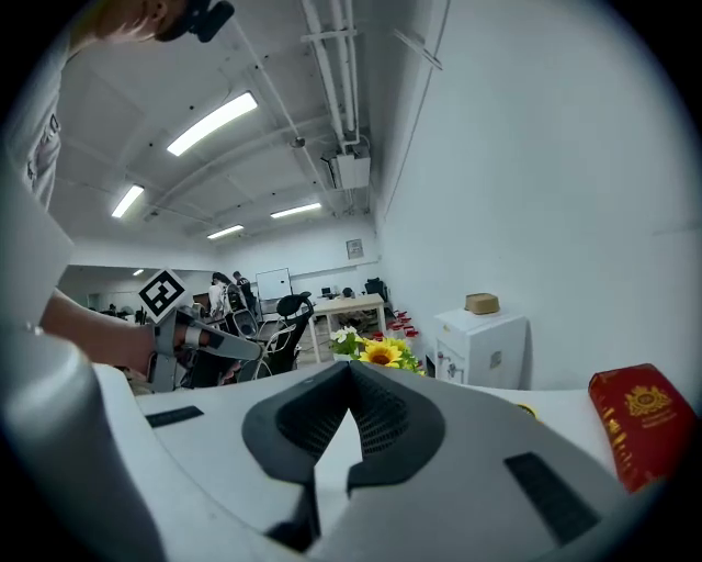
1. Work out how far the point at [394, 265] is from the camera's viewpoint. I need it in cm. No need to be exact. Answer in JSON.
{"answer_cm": 301}
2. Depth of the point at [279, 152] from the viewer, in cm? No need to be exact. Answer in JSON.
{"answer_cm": 244}
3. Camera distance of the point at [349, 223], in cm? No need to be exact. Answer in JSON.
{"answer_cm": 501}
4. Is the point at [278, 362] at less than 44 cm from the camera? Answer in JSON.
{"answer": false}
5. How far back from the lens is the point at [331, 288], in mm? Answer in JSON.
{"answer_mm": 5016}
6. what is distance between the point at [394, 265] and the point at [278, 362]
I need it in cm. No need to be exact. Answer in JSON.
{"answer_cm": 253}
